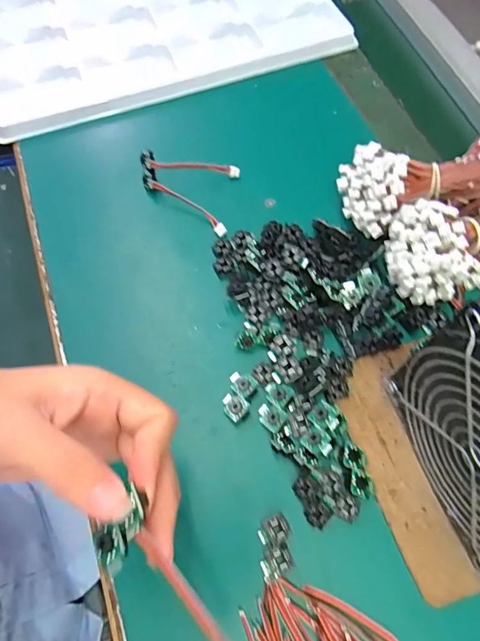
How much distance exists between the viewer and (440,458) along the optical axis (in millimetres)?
247

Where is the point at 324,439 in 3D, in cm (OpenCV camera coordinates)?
(5.0, 7.2, 26.1)

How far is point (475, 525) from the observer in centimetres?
23.0

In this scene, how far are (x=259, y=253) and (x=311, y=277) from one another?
0.043m

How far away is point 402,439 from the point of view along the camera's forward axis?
27.9 cm

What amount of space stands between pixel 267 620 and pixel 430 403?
5.77 inches

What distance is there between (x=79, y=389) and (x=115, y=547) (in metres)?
0.065

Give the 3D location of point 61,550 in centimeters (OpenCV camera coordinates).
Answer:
(-16.1, 20.7, 37.9)

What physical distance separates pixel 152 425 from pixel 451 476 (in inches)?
6.63

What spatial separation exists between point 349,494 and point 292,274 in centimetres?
14.9

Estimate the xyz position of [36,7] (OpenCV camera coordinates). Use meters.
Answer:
(-0.222, -0.338, 0.467)

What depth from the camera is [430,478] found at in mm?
262

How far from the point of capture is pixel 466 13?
1.664 ft

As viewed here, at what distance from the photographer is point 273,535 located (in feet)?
0.814

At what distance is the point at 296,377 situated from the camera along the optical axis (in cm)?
28.3

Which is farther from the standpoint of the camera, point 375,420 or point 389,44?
point 389,44

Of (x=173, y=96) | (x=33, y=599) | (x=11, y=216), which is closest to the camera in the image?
(x=33, y=599)

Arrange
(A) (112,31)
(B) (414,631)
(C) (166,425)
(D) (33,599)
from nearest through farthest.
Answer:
(C) (166,425)
(B) (414,631)
(D) (33,599)
(A) (112,31)

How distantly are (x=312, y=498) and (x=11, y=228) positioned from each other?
0.692 meters

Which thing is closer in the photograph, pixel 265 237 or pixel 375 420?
pixel 375 420

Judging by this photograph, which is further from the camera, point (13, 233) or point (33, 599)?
point (13, 233)

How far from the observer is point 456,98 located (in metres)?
0.518

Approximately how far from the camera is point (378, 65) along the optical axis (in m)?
0.509
